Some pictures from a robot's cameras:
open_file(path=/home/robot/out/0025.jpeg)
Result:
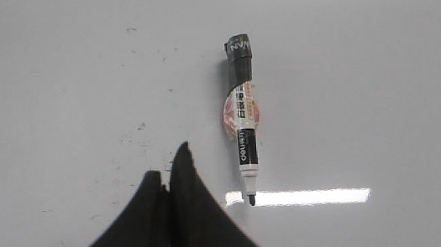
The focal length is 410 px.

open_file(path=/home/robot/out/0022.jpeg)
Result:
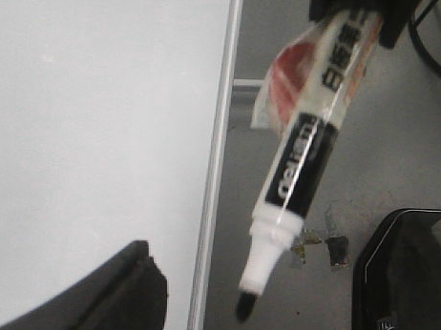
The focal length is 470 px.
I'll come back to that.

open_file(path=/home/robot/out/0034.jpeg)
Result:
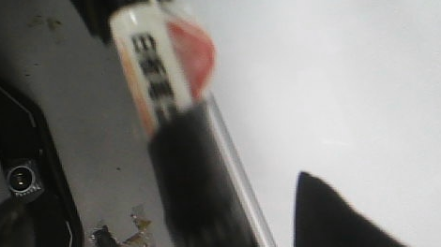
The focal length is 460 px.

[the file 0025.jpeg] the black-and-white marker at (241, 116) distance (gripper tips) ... 0.22 metres
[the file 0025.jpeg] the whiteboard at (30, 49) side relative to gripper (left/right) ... left
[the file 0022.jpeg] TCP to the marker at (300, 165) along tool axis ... 0.04 metres
